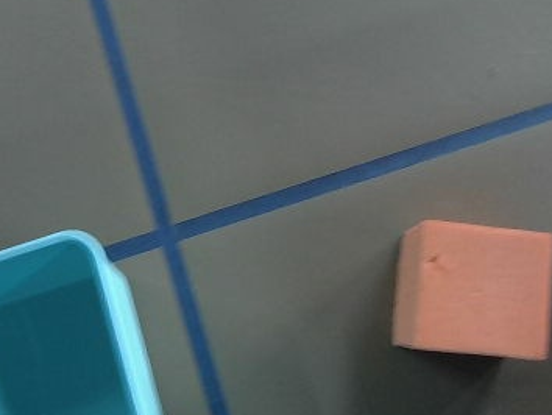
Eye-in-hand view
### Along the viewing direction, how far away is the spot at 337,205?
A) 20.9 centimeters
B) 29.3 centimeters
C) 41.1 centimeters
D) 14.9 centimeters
C

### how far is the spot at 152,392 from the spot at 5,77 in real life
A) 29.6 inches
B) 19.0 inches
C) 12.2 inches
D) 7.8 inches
D

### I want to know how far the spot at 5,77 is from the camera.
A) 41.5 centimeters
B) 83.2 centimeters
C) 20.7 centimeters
A

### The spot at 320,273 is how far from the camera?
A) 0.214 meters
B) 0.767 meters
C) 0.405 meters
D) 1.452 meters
C

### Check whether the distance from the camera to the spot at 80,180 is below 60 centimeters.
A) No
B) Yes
B

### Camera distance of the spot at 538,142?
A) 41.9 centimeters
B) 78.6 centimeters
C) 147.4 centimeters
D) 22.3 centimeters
A

